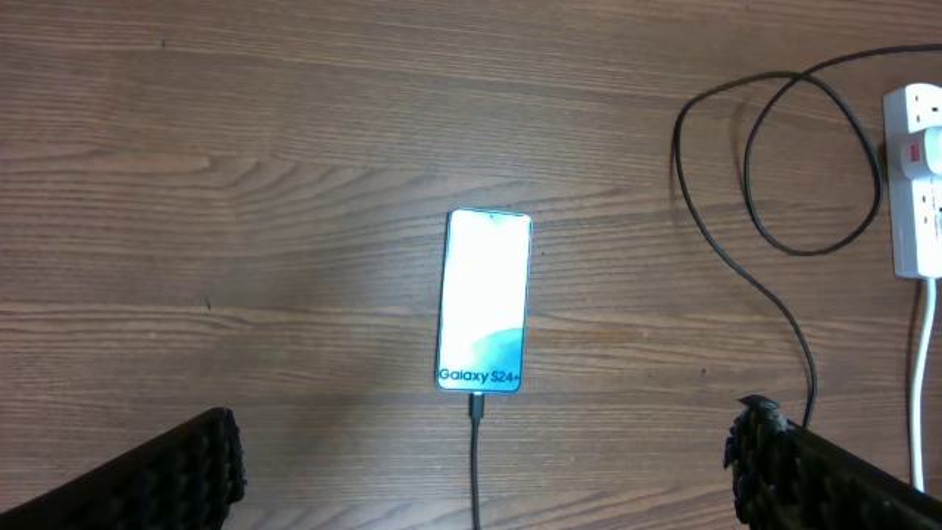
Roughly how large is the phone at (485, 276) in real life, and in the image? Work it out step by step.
Physical size ≈ 15.6 cm
Edges: (477, 390), (490, 211)
Apparent size = √((490 - 477)² + (390 - 211)²) = 179 px
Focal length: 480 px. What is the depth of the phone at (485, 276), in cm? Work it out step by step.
Depth = focal length × physical size / apparent size = 480 × 15.6 / 179 = 41.8 cm
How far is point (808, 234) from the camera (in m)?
0.498
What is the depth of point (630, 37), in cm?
47.2
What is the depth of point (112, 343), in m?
0.367
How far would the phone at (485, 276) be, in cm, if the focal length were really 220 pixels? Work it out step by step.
Depth = focal length × physical size / apparent size = 220 × 15.6 / 179 = 19.2 cm
